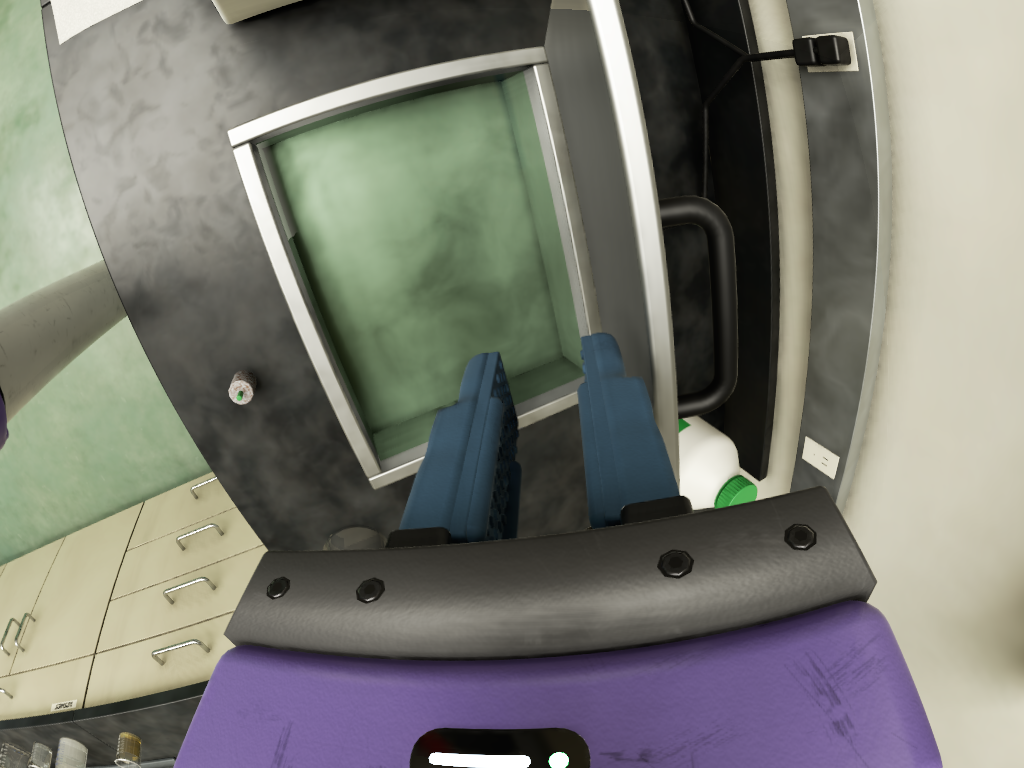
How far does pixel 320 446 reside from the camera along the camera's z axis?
473mm

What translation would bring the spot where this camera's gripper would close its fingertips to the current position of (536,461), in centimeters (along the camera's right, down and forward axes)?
(1.9, 9.7, 43.5)

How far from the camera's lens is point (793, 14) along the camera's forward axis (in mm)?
290

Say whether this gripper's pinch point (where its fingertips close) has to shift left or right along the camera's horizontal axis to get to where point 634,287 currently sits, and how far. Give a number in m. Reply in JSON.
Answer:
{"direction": "right", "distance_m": 0.025}

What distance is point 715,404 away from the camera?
0.598 ft

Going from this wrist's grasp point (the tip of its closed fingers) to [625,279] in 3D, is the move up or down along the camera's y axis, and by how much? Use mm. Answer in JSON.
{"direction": "up", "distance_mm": 34}

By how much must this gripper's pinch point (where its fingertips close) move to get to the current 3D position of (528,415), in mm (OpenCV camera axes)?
(1, 24, 204)

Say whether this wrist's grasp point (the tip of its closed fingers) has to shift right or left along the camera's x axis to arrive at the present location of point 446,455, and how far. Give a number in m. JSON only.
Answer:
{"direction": "left", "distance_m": 0.026}

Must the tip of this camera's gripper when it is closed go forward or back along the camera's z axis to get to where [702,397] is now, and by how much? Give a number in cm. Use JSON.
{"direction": "forward", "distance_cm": 3.0}

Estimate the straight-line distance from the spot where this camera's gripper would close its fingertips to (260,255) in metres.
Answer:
0.347

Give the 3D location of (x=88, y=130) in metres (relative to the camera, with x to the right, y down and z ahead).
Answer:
(-0.376, -0.225, 0.263)

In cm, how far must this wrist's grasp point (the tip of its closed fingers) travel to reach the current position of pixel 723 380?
7.6

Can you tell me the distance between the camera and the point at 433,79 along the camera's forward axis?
239mm

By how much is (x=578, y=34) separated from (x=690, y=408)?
14.2 cm

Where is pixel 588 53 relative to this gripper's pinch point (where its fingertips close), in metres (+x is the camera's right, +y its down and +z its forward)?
(0.009, -0.089, -0.045)

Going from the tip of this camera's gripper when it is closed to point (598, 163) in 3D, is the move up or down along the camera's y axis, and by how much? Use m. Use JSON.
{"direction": "up", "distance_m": 0.075}

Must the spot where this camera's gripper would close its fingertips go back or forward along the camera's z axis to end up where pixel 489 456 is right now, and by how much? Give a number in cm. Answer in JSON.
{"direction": "back", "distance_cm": 4.8}

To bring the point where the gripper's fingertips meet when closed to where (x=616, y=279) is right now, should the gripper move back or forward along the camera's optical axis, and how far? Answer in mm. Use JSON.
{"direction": "forward", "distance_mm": 27}

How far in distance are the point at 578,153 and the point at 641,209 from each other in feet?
0.409

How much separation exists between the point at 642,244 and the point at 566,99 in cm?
13.4
